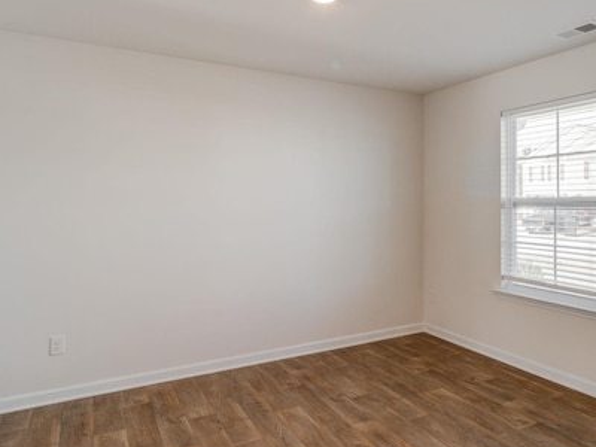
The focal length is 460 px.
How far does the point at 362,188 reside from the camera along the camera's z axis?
14.3 ft

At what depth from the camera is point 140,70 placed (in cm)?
351

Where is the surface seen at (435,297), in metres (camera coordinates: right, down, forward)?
(1.39, 0.74, 4.51)

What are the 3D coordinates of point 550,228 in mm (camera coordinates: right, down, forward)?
(1952, 41, 3354)

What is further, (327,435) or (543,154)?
(543,154)

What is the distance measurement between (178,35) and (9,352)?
232cm

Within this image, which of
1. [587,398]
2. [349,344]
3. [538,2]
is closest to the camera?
[538,2]

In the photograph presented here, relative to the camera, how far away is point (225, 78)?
3.76 meters

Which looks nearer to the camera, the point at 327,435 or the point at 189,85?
the point at 327,435

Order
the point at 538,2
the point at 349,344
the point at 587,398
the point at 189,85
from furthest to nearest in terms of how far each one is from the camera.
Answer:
the point at 349,344 → the point at 189,85 → the point at 587,398 → the point at 538,2

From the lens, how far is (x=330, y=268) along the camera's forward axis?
424cm

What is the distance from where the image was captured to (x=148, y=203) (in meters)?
3.57

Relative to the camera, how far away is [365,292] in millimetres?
4415

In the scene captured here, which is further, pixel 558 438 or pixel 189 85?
pixel 189 85

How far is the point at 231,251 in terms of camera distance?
385 cm

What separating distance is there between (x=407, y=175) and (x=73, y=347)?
316 centimetres

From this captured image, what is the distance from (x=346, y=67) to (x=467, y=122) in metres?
1.23

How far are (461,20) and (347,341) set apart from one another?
2.91 metres

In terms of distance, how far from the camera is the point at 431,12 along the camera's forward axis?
8.49 ft

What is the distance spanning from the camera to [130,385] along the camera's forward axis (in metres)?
3.57

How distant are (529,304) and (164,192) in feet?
9.64

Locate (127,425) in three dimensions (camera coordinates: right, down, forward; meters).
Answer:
(-1.01, 1.21, 3.00)

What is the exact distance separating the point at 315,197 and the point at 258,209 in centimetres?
54
